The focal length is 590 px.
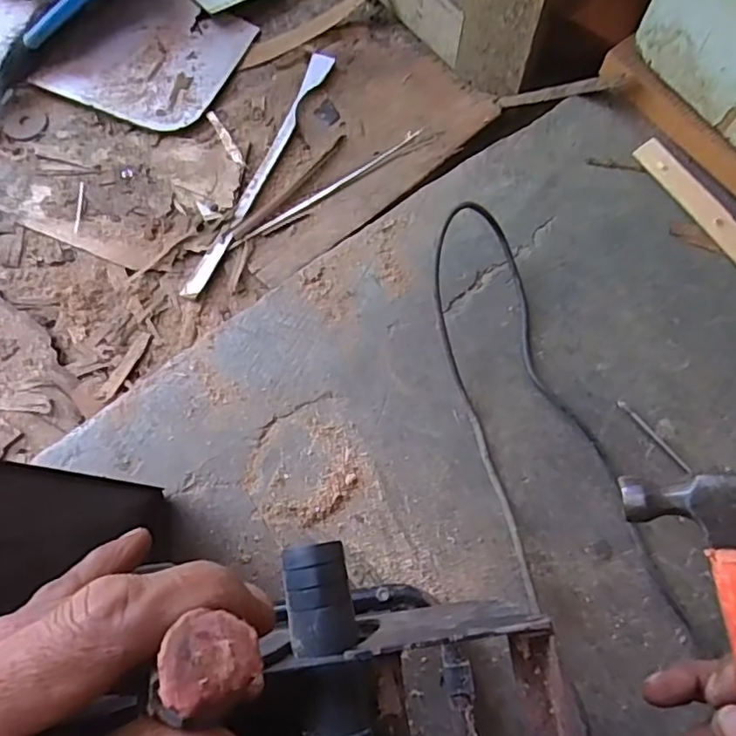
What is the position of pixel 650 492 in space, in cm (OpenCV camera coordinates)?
(13.5, 6.0, 28.1)

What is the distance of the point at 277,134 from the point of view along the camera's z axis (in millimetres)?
743

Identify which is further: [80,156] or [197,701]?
[80,156]

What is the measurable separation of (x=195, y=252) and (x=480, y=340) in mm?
371

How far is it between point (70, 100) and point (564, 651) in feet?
2.83

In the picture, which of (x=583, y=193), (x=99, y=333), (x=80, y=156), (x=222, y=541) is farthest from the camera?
(x=80, y=156)

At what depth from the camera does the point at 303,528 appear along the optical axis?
501 mm

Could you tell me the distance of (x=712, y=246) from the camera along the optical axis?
553 millimetres

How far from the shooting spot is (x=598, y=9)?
2.012ft

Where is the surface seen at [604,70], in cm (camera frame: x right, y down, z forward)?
(23.8, -30.0, 59.0)

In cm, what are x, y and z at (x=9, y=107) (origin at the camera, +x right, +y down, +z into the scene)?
(-47.8, -34.7, 78.1)

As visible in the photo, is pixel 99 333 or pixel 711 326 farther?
pixel 99 333

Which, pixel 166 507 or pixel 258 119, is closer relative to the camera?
pixel 166 507

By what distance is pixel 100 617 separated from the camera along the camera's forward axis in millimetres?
130

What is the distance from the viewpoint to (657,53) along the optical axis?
0.55 meters

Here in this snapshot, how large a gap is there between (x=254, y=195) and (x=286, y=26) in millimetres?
272

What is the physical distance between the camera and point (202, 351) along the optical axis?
549 mm

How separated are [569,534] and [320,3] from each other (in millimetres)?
753

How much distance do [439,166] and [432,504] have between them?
39.2 centimetres

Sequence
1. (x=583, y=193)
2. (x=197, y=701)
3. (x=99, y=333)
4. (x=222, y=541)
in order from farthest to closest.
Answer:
(x=99, y=333)
(x=583, y=193)
(x=222, y=541)
(x=197, y=701)

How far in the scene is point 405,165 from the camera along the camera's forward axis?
70.8 centimetres

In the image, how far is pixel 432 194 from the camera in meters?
0.58

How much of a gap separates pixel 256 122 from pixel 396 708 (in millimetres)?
685
